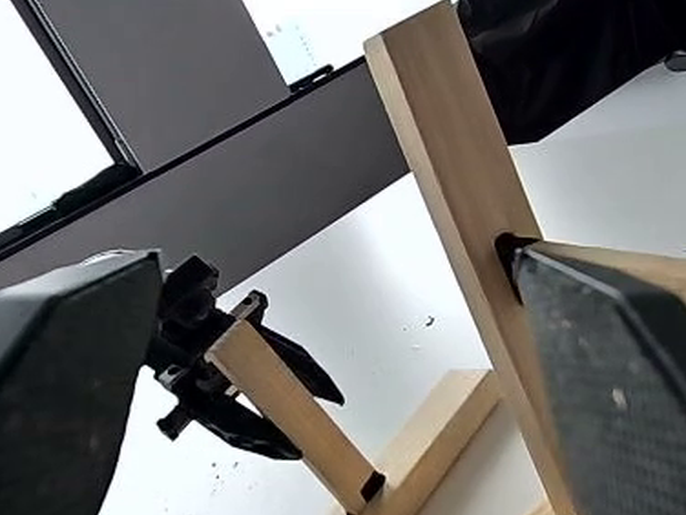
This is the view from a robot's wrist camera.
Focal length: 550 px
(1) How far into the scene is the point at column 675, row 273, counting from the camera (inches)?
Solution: Around 6.1in.
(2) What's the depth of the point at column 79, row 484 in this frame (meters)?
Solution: It's 0.077m away.
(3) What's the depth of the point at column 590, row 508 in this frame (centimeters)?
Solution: It's 8.1cm away.
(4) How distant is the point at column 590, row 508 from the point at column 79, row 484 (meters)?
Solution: I'd say 0.071m.
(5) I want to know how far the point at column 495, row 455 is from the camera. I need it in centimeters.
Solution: Approximately 31.5cm.
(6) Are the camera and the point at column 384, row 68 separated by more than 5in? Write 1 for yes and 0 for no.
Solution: 1
